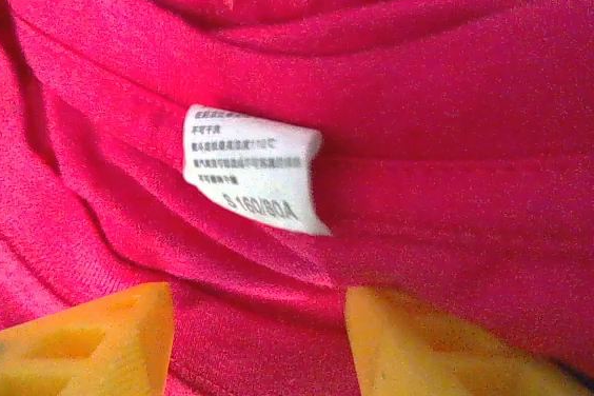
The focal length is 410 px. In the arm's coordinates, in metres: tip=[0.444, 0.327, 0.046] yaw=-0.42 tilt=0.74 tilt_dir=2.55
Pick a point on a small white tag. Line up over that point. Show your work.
Small white tag: pixel (222, 151)
Where the gripper would land: (281, 284)
Error right in the picture ≈ -0.009 m
Error up in the picture ≈ 0.034 m
Picture right, in the arm's axes = (cos(yaw), sin(yaw)) = (cos(-0.42), sin(-0.42)) = (0.913, -0.408)
Picture up, in the arm's axes = (-sin(yaw), cos(yaw)) = (0.408, 0.913)
Move = error right · picture right + error up · picture up = -0.009 · (0.913, -0.408) + 0.034 · (0.408, 0.913) = (0.006, 0.035) m
Target = tip + move = (0.444, 0.327) + (0.006, 0.035) = (0.450, 0.362) m
Distance to move = √(0.006² + 0.035²) = 0.036 m
Lined up before the move (within 0.02 m)? 0.036 ≥ 0.02, so no
